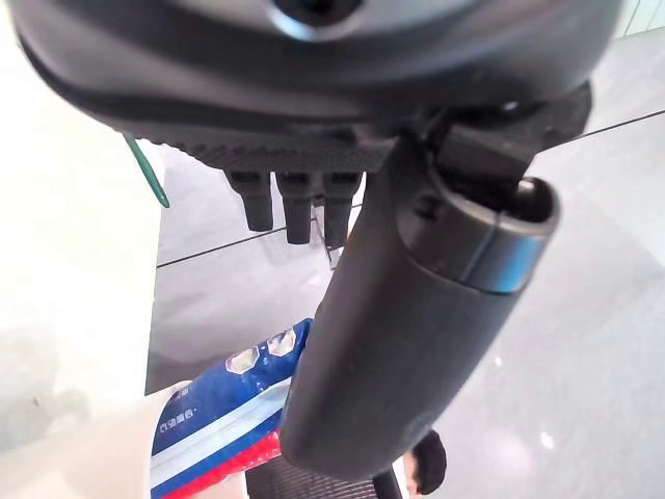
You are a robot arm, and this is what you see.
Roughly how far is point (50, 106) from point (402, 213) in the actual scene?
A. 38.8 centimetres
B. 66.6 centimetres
A.
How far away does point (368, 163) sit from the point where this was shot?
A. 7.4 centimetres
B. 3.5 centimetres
A.
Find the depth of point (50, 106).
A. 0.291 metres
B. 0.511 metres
A.
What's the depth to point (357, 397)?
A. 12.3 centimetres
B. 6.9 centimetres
B.
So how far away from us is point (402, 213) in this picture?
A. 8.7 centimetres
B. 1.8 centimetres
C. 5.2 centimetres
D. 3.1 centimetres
C.
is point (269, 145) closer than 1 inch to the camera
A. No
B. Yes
A.
